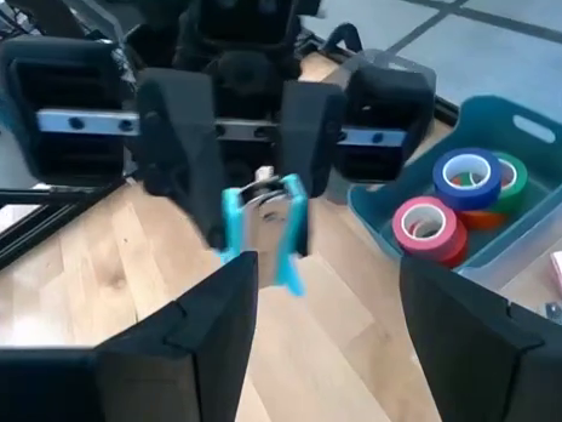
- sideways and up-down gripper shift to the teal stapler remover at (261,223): 2.1 cm left and 0.9 cm up.
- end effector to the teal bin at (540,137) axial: 29.8 cm.
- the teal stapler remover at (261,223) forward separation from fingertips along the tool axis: 1.2 cm.
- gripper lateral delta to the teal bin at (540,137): 23.7 cm right.
